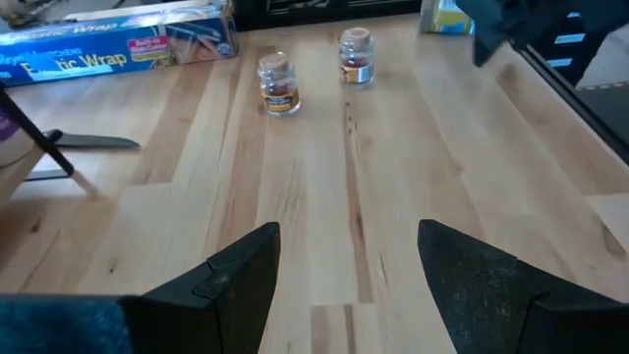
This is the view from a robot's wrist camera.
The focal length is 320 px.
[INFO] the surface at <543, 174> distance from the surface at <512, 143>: 4.2 cm.
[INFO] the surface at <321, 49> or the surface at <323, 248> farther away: The surface at <321, 49>.
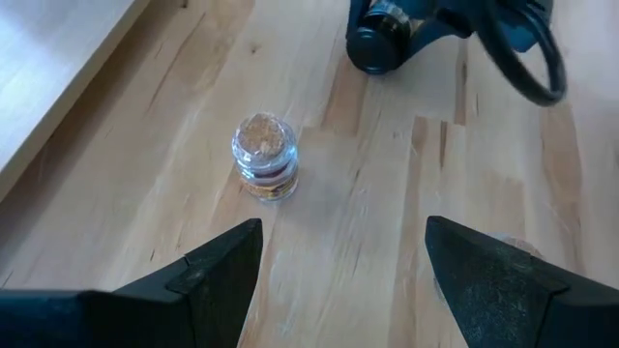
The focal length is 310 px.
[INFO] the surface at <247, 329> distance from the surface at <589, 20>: 43.2 cm.
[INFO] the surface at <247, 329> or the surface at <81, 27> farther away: The surface at <81, 27>.
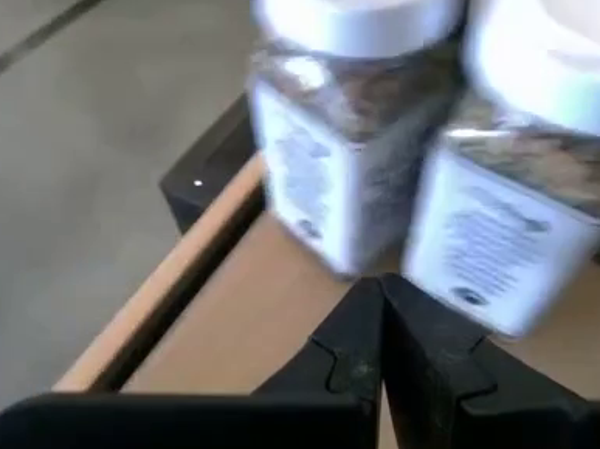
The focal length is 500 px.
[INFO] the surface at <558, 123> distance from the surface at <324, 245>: 8.9 cm.
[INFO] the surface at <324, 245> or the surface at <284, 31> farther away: The surface at <324, 245>.
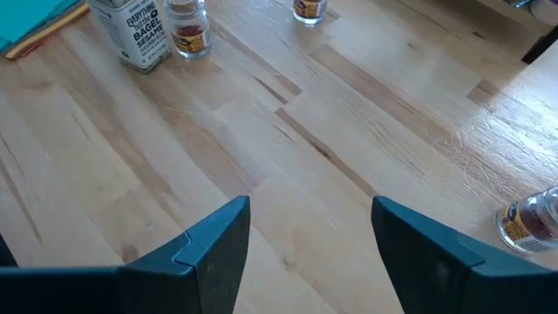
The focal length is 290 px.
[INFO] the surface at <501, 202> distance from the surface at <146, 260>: 29.6 cm.
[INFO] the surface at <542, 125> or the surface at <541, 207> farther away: The surface at <542, 125>.
